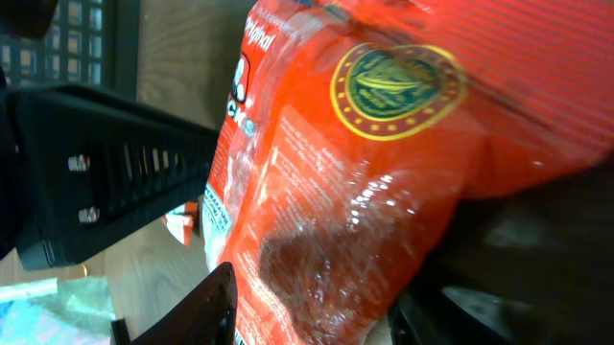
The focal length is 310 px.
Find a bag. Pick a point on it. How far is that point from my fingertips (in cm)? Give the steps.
Where the fingertips would meet: at (303, 285), depth ≈ 9.5 cm
Bag: at (416, 104), depth ≈ 6.9 cm
Forward = object depth - fingertip depth = 6.9 - 9.5 = -2.6 cm
Right of the fingertips ≈ 2.5 cm
Down from the fingertips ≈ -5.0 cm
Total distance = sqrt(forward^2 + right^2 + down^2) = sqrt((-2.6)^2 + 2.5^2 + (-5.0)^2) = 6.2 cm
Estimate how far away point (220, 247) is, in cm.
12.0
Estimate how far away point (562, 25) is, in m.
0.063
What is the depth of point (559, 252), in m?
0.066
